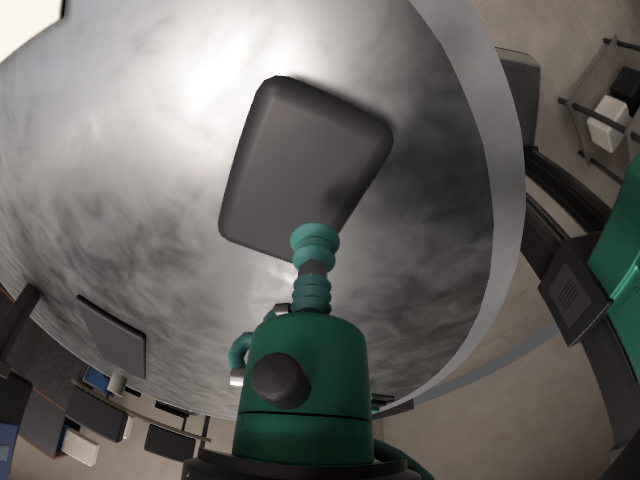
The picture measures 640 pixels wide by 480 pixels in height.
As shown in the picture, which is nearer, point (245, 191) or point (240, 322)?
point (245, 191)

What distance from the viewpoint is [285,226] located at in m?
0.17

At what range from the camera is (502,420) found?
2.61m

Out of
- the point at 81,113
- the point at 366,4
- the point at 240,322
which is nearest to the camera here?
the point at 366,4

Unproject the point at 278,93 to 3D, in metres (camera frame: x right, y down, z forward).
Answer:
(-0.022, -0.077, 0.115)

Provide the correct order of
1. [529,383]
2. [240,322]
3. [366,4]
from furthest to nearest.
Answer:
[529,383] → [240,322] → [366,4]

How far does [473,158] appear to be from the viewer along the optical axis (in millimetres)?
159

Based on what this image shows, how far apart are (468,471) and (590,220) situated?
4.87 m

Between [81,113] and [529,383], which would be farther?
[529,383]

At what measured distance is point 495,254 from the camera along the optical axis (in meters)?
0.22

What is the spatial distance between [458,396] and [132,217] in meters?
5.38

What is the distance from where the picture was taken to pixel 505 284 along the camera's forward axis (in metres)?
0.25

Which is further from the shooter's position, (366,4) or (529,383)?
(529,383)

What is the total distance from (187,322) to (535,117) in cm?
129.6

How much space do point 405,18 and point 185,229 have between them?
24.2 centimetres

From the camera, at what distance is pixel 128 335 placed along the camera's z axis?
1.157ft

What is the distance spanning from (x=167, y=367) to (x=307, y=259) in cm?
62.4

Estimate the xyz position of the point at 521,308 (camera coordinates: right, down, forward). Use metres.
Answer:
(2.114, 0.719, 1.953)

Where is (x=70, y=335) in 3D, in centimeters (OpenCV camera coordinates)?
(-89.9, 34.4, 52.7)

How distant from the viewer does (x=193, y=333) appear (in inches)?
13.53

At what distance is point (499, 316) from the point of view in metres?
2.02

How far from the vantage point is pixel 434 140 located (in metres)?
0.15

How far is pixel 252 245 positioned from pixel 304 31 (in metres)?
0.15
